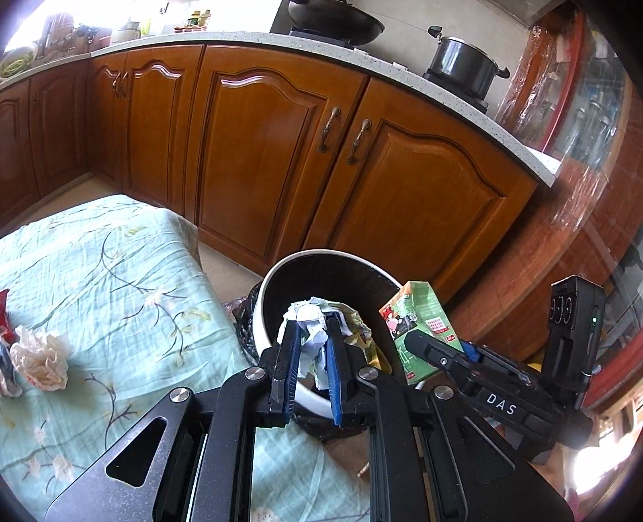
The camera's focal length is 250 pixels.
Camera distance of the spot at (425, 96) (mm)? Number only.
371

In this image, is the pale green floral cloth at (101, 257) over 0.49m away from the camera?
no

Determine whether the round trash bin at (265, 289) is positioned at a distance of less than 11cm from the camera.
no

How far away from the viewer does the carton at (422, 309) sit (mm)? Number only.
199

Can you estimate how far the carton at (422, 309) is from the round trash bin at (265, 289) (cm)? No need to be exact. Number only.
15

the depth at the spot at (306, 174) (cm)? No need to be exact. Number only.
58

